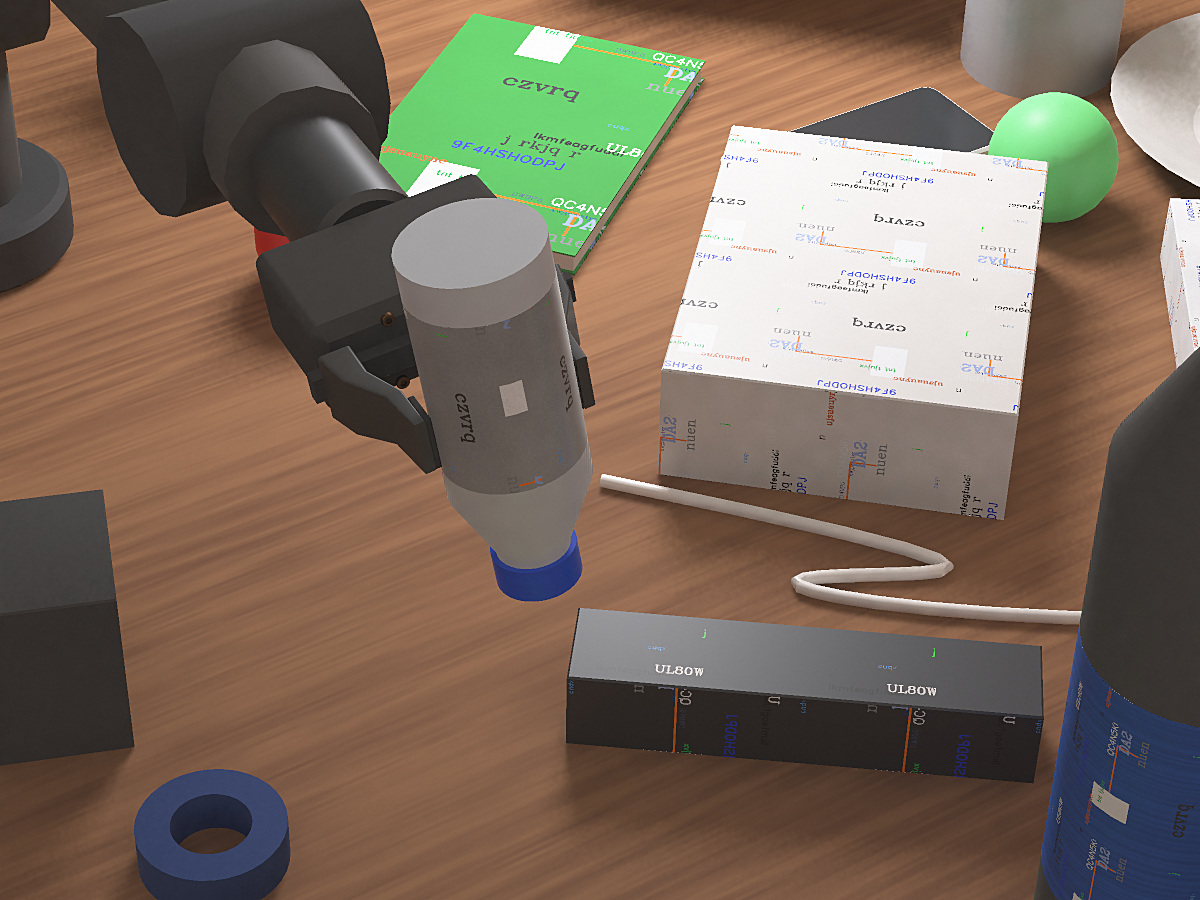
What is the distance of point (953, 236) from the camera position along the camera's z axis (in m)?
1.335

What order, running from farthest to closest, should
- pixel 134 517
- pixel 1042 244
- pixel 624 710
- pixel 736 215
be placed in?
pixel 1042 244
pixel 736 215
pixel 134 517
pixel 624 710

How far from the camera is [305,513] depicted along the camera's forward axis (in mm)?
1262

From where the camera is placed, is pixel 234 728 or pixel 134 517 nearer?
pixel 234 728

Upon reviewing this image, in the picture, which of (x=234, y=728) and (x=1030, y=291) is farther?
(x=1030, y=291)

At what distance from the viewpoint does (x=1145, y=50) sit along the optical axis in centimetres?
155.5

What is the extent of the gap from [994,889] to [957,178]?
417mm

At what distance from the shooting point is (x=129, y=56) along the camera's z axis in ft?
3.551

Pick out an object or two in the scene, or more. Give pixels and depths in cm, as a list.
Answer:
- box [805, 695]: 112.0 cm
- book [540, 123]: 149.9 cm

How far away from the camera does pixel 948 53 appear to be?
158.7cm

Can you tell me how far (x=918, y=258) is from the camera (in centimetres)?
132.0

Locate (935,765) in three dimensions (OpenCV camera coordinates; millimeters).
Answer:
(136, 128, 1135)

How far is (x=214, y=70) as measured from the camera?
1067 mm

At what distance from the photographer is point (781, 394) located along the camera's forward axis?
1.245 metres

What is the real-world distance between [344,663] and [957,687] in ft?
0.851

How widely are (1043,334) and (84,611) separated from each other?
0.522 meters

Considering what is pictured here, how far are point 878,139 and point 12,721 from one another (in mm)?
607

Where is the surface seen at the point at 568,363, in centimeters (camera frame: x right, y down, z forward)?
(-1.0, -2.8, 89.7)
